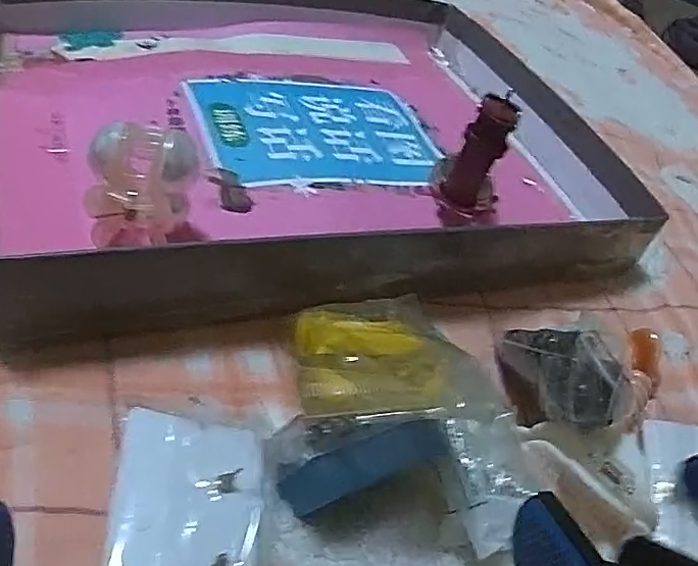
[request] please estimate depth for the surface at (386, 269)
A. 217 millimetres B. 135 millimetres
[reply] A
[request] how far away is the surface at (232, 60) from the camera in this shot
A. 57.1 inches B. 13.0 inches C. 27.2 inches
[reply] B
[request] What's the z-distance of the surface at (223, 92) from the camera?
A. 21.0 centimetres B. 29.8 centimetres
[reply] B
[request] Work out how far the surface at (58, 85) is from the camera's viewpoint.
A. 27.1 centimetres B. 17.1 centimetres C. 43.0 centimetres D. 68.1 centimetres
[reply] A
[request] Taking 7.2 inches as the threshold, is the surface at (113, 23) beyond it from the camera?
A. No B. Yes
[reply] B
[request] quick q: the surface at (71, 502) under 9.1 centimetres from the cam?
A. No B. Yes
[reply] A
